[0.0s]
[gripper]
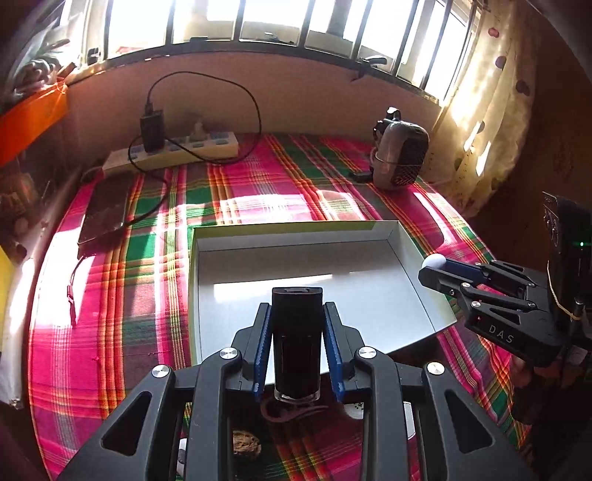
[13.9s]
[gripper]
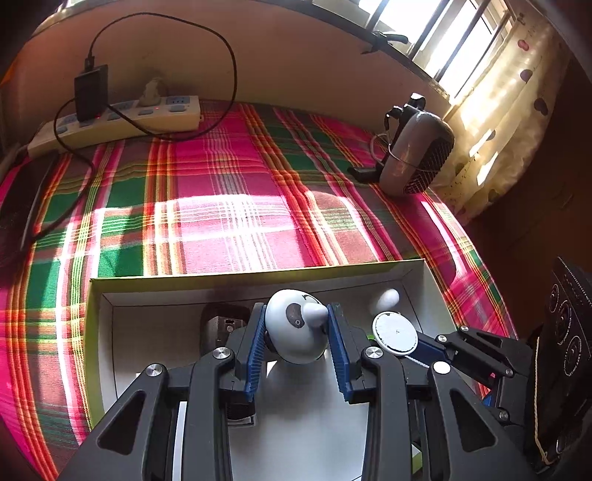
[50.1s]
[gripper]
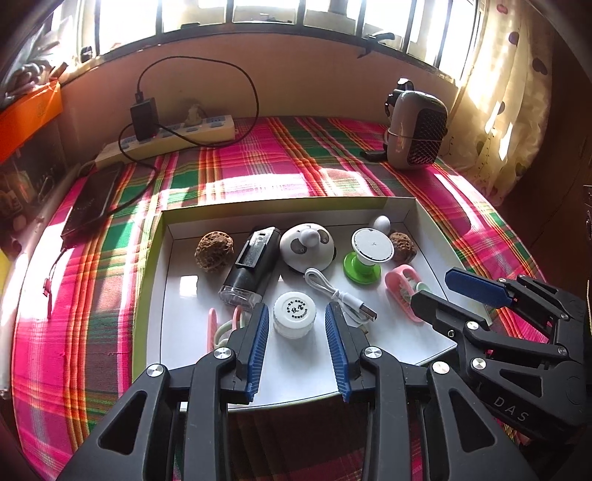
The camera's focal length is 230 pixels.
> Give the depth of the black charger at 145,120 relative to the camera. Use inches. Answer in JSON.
{"result_in": 10.4}
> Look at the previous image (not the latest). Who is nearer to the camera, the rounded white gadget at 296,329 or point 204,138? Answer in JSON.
{"result": "rounded white gadget at 296,329"}
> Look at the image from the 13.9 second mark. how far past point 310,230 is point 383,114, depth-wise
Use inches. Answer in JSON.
{"result_in": 10.0}
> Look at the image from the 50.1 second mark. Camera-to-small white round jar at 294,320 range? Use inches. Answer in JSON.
{"result_in": 5.3}
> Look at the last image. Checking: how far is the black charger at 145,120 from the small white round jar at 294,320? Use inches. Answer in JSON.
{"result_in": 14.9}
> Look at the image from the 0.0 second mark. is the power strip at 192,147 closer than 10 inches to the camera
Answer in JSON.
{"result": false}
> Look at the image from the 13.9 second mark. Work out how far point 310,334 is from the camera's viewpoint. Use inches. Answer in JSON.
{"result_in": 4.3}
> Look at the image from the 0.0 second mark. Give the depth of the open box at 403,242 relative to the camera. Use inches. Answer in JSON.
{"result_in": 10.4}
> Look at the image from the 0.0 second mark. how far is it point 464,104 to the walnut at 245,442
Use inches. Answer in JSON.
{"result_in": 36.7}
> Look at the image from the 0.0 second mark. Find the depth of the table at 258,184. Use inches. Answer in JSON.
{"result_in": 13.0}
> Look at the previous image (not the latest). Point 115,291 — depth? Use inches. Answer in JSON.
{"result_in": 3.6}
